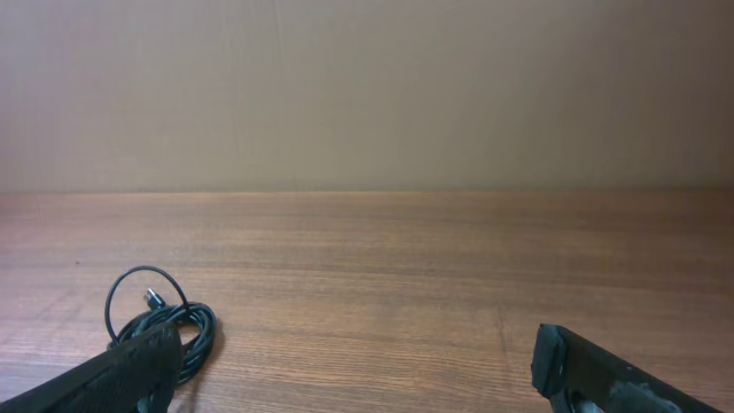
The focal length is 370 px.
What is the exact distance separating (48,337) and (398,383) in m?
0.348

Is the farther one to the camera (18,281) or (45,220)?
(45,220)

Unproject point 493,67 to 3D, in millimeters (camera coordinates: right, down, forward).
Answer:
(193, -204, 547)

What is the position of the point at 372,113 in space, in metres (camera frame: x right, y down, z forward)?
(0.014, -0.148, 0.598)

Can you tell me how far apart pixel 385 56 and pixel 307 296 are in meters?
0.371

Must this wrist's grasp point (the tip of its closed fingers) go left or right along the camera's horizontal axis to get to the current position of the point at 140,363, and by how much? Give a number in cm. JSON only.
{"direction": "left", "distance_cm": 4.6}

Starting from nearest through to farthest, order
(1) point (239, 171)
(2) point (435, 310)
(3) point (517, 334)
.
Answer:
(3) point (517, 334)
(2) point (435, 310)
(1) point (239, 171)

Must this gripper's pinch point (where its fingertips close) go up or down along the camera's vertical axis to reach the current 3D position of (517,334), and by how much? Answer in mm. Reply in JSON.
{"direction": "down", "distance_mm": 81}

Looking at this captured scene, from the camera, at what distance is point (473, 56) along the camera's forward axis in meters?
0.544

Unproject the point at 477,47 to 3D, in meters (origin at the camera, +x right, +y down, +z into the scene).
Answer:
(0.166, -0.229, 0.538)

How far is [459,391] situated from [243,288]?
252mm

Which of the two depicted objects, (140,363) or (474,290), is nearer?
(140,363)

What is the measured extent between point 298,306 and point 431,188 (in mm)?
343

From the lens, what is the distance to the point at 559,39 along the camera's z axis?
0.522 metres

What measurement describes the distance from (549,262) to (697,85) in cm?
36.8

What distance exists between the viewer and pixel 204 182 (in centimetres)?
69.0

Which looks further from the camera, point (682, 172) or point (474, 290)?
point (682, 172)

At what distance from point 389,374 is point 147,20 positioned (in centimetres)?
62.0

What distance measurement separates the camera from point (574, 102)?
0.556 m

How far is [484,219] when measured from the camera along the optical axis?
20.70 inches

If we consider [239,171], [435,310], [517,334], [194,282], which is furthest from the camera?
[239,171]

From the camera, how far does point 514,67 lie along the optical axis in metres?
0.544

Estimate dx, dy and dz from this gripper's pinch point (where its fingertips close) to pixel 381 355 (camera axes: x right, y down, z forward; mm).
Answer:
(16, 95, 227)

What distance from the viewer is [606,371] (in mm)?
70

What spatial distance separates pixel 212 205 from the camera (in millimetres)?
627

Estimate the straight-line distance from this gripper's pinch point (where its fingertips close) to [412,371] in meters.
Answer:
0.237

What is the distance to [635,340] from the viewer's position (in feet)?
1.038
